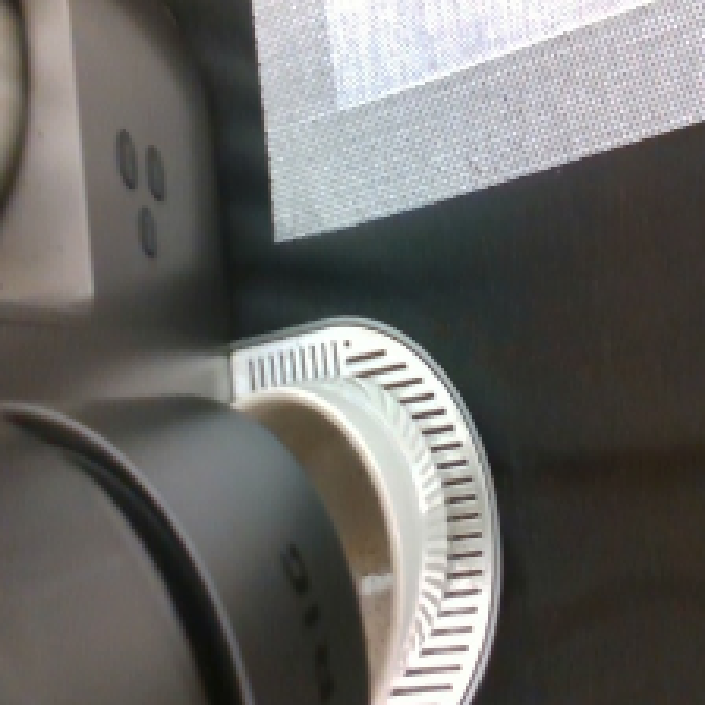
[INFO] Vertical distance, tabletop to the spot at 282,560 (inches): 9.1
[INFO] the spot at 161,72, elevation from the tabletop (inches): 2.4
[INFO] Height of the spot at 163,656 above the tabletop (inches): 10.6
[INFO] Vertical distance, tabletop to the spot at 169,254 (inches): 2.8
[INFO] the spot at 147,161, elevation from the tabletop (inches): 3.3
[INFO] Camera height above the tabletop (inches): 15.2
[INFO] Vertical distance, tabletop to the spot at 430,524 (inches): 1.5
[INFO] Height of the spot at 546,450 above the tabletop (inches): 0.0
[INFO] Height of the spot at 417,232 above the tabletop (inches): 0.0
